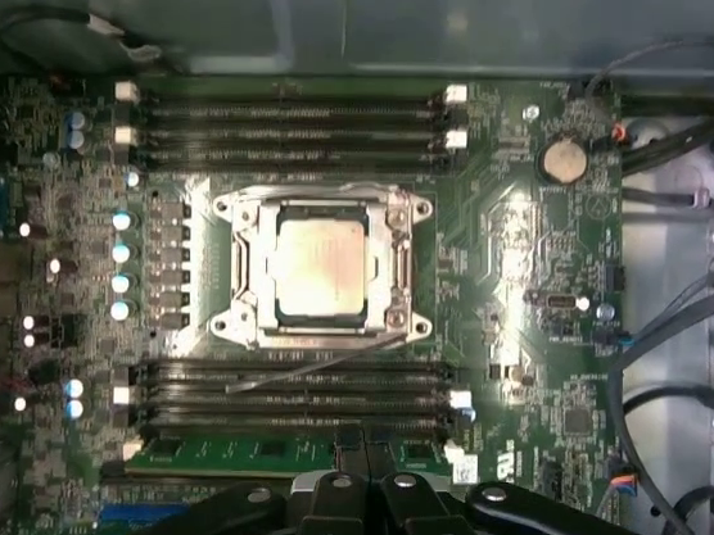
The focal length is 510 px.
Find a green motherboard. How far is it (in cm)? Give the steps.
Pixel: (495, 175)
Endpoints: (16, 315), (619, 309)
Size in pixels = sqrt((619 - 16)^2 + (315 - 309)^2) = 603 px
Physical size: about 28.3 cm
Distance = focal length * physical size / size in pixels = 510 * 28.3 / 603 = 23.9 cm
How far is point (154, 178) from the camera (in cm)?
24.0
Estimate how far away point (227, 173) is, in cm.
23.9
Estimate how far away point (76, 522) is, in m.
0.235
